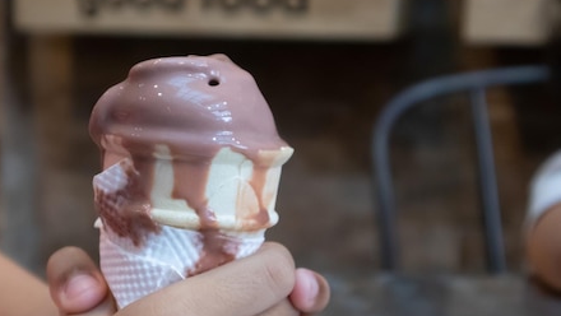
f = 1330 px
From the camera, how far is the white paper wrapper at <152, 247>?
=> 382 mm
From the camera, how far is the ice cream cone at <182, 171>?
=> 373 mm
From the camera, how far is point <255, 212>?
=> 383 mm
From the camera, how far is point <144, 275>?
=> 387 mm
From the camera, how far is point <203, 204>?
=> 374 mm
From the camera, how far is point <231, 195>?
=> 377 mm
